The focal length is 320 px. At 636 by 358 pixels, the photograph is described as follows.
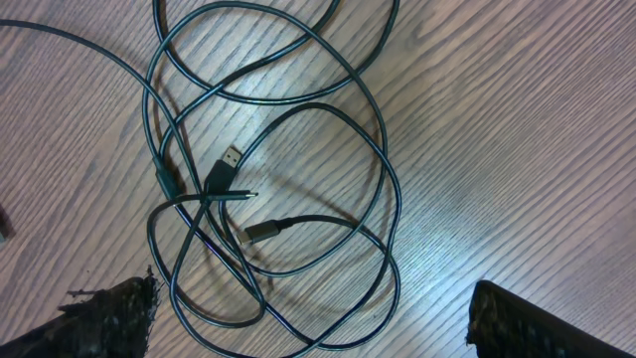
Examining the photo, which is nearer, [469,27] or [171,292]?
[469,27]

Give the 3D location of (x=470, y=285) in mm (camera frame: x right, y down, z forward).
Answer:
(139, 97, 287)

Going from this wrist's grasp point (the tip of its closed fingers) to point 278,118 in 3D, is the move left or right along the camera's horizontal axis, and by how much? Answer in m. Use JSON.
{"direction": "left", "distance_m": 0.028}

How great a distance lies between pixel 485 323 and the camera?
0.088m

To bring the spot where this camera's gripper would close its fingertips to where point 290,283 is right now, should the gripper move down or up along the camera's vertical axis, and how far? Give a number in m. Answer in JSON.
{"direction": "down", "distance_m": 0.060}

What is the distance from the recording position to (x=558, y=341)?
2.50 inches

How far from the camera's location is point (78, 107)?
0.814 ft

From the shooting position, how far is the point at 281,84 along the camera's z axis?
0.799 feet

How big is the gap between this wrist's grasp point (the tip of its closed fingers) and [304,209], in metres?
0.174

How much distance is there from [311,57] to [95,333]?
21.4 centimetres

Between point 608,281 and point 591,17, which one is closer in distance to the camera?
point 591,17

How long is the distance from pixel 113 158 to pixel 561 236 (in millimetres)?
381

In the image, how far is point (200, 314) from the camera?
29.2 cm

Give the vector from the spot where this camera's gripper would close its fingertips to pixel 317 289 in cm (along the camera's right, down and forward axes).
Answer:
(0.2, 6.5, 19.3)

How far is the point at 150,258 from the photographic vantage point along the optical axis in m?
0.280

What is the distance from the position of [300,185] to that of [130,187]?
140 mm

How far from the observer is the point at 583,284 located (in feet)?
0.938

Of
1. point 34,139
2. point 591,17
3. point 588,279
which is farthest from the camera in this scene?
point 588,279

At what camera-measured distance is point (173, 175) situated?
0.262 m

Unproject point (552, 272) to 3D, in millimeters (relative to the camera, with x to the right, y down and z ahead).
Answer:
(210, 85, 283)

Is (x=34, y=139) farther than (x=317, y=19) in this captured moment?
Yes

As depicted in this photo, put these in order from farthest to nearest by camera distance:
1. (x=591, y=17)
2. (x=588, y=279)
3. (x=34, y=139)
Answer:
(x=588, y=279), (x=34, y=139), (x=591, y=17)

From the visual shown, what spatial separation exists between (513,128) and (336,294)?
7.94 inches

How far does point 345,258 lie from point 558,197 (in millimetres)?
185

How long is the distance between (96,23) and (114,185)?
0.123 meters

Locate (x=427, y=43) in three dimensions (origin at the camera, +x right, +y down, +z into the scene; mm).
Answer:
(83, -99, 236)

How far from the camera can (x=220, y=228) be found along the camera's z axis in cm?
27.3
